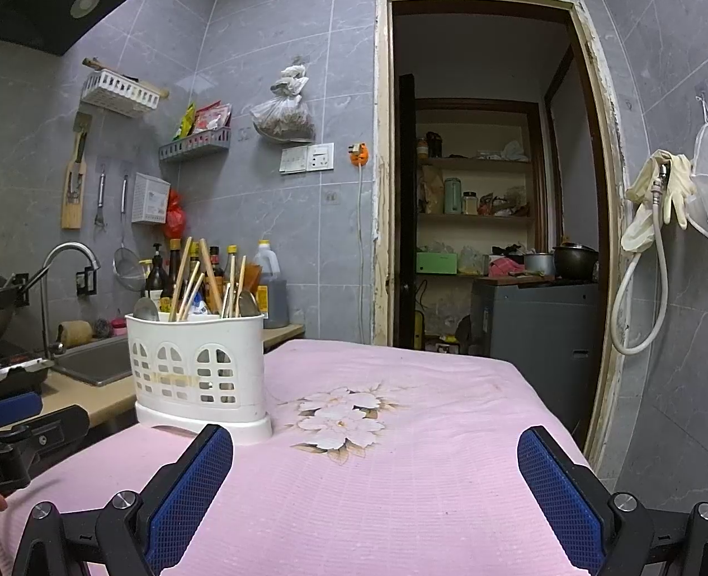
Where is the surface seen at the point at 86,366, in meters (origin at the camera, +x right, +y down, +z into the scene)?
(-0.663, 0.169, 0.643)

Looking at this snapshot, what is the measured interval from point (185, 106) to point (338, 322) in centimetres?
104.7

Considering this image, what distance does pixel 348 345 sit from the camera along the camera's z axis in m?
0.71

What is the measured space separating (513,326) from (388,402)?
3.084ft

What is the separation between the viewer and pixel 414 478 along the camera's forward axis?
25.1cm

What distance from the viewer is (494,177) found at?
208.6 cm

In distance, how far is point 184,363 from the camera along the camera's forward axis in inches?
12.19

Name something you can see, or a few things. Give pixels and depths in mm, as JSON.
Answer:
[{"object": "pink cloth", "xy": [402, 514], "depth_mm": 203}]

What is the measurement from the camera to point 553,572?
122 mm

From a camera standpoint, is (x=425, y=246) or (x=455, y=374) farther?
(x=425, y=246)

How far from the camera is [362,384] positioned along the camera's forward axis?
0.48 meters

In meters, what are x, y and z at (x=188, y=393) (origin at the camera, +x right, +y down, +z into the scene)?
(-0.171, 0.103, 0.311)

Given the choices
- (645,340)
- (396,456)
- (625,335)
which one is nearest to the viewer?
(396,456)

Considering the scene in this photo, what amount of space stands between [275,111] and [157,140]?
1.555 feet

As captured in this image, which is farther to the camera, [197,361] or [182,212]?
[182,212]

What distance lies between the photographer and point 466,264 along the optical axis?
82.35 inches

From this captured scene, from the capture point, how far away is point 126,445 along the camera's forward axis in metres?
0.27

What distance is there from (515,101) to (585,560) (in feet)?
8.10
